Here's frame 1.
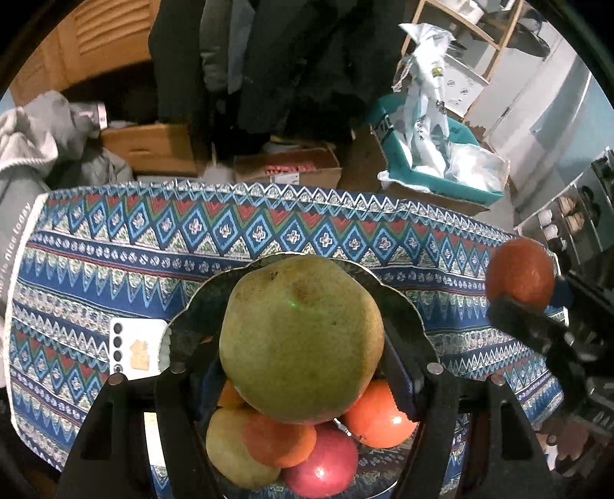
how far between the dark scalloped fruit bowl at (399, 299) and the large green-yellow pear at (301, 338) Roughly 5.8 in
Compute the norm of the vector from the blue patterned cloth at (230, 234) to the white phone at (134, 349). Roughly 6.3 in
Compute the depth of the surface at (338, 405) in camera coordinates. Roughly 2.9 in
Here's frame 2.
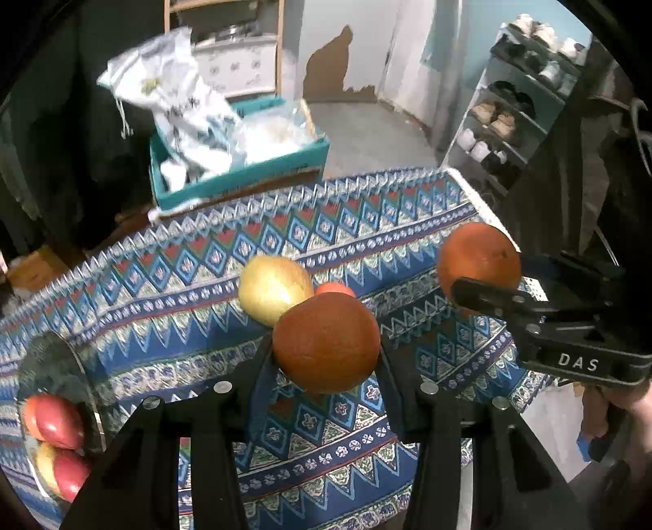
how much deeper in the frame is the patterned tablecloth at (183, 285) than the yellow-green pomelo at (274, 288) Roughly 1.5 in
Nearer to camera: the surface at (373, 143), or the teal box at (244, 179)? The teal box at (244, 179)
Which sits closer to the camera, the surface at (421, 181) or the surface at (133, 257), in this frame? The surface at (133, 257)
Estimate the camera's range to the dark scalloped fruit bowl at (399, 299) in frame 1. Roughly 7.5 in
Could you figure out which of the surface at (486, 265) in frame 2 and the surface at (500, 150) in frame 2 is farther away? The surface at (500, 150) in frame 2
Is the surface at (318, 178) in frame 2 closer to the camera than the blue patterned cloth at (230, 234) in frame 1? No
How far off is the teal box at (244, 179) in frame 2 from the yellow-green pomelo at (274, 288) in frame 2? Roughly 11.3 in
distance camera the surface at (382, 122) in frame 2 Roughly 52.0 in
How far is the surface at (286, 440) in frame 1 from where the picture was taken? Roughly 4.3 in
